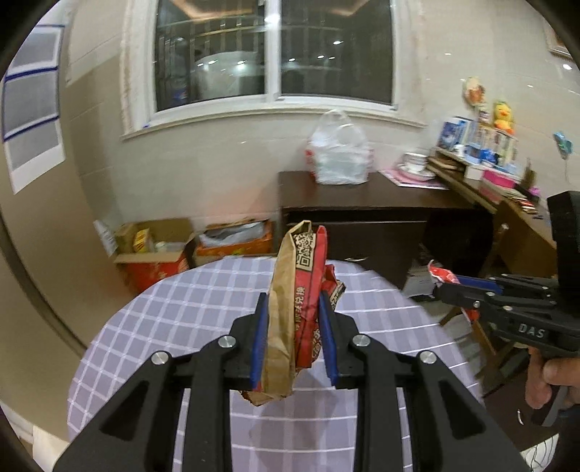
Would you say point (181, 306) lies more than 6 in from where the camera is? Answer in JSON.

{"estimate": true}

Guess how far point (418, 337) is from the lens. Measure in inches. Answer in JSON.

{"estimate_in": 10.1}

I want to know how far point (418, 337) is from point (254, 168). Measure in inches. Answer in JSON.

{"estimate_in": 39.3}

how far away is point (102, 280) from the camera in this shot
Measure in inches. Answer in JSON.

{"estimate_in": 29.2}

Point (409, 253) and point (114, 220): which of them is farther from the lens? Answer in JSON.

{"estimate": "point (114, 220)"}

